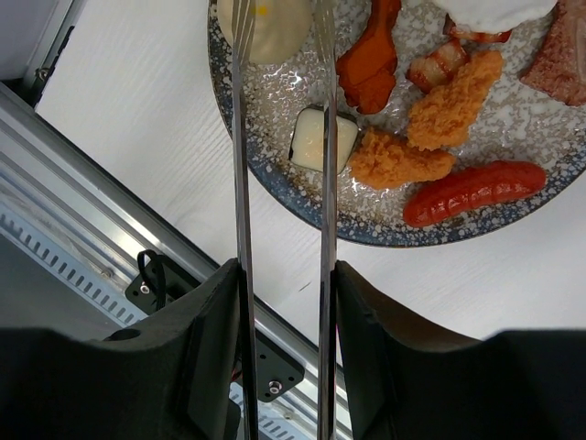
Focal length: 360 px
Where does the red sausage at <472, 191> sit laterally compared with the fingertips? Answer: 12.1 centimetres to the right
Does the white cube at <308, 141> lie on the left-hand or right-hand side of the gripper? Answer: right
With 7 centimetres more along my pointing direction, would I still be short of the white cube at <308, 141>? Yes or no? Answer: yes
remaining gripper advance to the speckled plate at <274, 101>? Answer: approximately 15.7 centimetres
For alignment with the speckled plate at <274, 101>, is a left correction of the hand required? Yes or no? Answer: yes
